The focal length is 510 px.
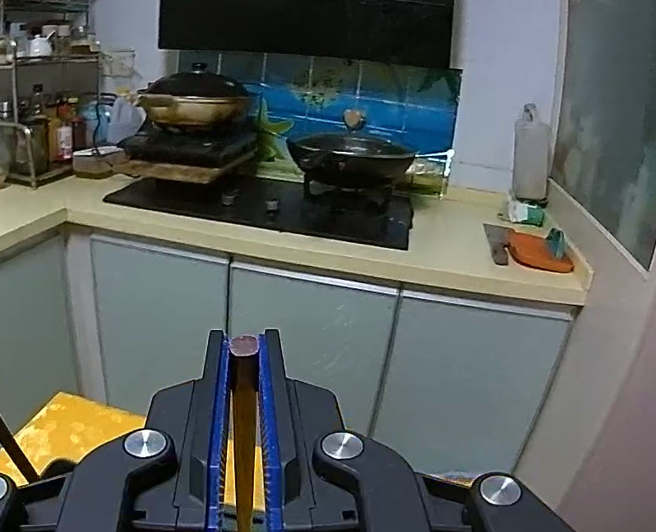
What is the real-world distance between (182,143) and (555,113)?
1047mm

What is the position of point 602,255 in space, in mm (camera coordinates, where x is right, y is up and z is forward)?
(542, 9, 889)

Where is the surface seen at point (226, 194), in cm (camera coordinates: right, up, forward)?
(-25.8, 18.4, 126.9)

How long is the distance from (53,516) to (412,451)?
1.206m

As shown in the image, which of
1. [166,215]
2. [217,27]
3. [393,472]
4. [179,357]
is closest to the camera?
[393,472]

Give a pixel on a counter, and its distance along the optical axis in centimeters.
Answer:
(454, 254), 106.7 centimeters

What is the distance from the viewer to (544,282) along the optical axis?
3.166 feet

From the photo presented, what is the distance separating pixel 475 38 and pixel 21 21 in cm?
130.0

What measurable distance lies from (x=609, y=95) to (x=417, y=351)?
2.271ft

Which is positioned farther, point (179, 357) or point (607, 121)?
point (179, 357)

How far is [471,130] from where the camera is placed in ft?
4.608

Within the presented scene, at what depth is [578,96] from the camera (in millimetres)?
1141

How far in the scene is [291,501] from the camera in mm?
73

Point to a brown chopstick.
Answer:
(244, 492)

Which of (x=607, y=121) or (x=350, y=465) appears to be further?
(x=607, y=121)

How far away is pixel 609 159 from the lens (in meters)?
0.926

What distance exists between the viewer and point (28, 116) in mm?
1205

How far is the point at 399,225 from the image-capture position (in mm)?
1181

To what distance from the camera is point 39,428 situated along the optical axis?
57.5cm
